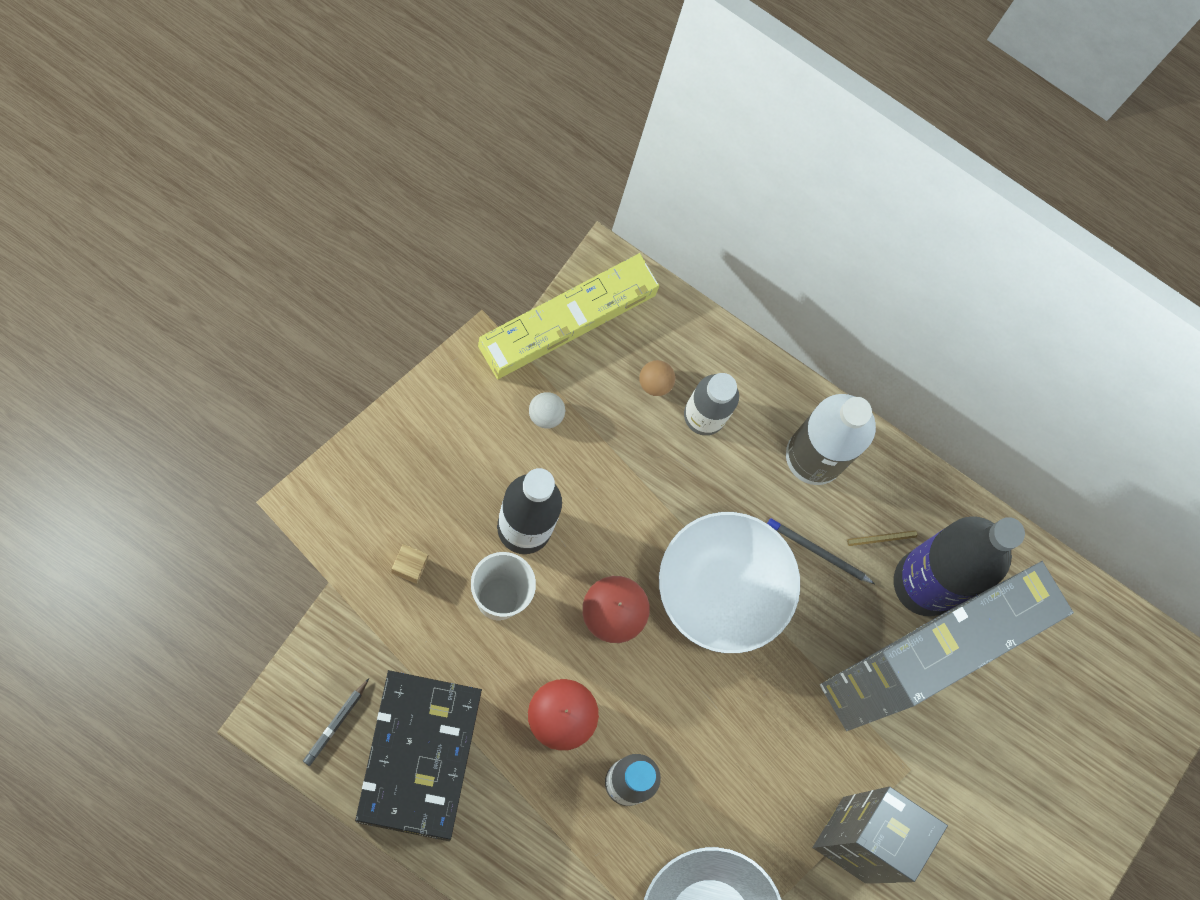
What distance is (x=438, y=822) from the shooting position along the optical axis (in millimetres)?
1979

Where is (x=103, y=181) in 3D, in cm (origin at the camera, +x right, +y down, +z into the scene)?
(-78.5, -42.5, 308.7)

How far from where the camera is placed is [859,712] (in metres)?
2.02

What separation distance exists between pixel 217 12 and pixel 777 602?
159.4cm

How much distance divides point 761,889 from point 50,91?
5.956ft

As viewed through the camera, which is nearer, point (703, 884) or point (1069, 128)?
point (703, 884)

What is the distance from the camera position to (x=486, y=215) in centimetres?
313.8

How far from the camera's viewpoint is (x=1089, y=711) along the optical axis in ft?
7.02

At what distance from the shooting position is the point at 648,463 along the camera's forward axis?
215.3 centimetres

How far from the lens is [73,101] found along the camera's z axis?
3.11 metres

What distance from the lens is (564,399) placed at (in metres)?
2.16

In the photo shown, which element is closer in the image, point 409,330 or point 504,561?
point 504,561

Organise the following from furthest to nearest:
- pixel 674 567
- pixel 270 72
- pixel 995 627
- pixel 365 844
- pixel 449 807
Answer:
pixel 270 72, pixel 365 844, pixel 674 567, pixel 449 807, pixel 995 627

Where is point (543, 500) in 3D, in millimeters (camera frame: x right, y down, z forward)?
(-55, 49, 1909)

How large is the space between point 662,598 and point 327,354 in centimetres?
114.3

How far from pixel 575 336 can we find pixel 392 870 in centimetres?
108.3

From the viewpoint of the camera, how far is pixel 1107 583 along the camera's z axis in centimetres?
217.5

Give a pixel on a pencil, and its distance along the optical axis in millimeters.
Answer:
(334, 724), 2047 millimeters
